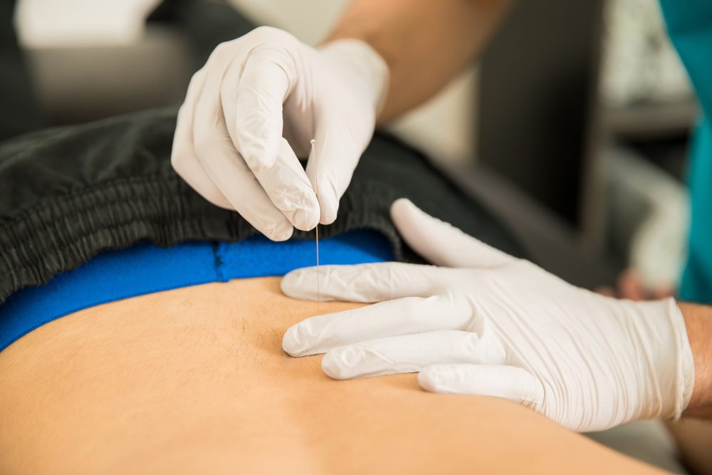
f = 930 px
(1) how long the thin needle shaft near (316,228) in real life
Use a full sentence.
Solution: Judging from the image, the thin needle shaft near (316,228) is about 8.4 cm long.
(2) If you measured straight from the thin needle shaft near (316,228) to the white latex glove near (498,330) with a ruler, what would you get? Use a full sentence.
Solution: distance from the thin needle shaft near (316,228) to the white latex glove near (498,330) is roughly 10.1 cm
